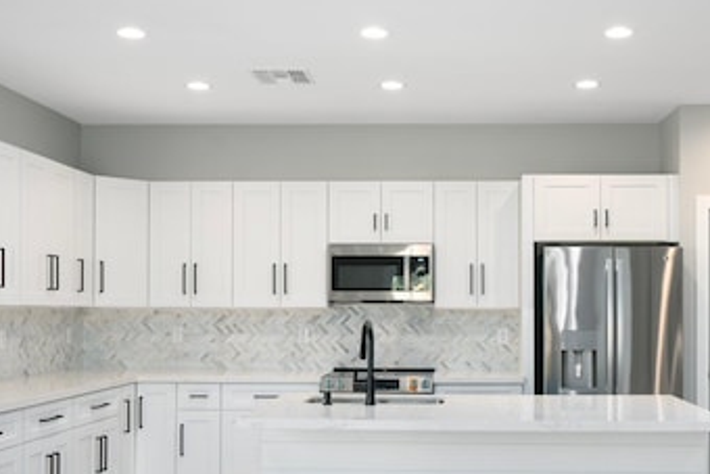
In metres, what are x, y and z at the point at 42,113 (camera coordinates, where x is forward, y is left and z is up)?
(6.14, 2.13, 0.83)

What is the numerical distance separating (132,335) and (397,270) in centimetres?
211

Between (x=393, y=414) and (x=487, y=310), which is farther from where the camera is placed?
(x=487, y=310)

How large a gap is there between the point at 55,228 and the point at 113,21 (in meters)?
1.78

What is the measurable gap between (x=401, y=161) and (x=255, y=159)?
1107mm

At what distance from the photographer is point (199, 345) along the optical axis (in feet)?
21.2

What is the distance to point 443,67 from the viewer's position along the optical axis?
485 centimetres

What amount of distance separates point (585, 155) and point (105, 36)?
3437 mm

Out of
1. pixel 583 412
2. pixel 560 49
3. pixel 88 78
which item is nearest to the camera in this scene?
pixel 583 412

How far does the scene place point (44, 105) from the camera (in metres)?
6.15

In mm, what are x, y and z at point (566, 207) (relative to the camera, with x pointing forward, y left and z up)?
(5668, -1460, 203)

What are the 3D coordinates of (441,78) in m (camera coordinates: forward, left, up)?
(5.07, -0.53, 0.94)

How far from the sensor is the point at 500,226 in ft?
19.5

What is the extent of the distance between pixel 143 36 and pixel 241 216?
1.94 m

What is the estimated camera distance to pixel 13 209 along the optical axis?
503cm

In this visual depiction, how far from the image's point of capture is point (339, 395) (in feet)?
14.3

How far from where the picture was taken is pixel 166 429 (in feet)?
19.2

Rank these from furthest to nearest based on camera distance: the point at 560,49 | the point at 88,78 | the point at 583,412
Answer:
the point at 88,78 > the point at 560,49 > the point at 583,412

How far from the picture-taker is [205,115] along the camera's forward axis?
628cm

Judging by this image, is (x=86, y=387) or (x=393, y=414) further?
(x=86, y=387)

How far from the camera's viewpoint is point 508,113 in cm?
592

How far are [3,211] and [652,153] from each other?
434cm

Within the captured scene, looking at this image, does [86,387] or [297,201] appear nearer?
[86,387]
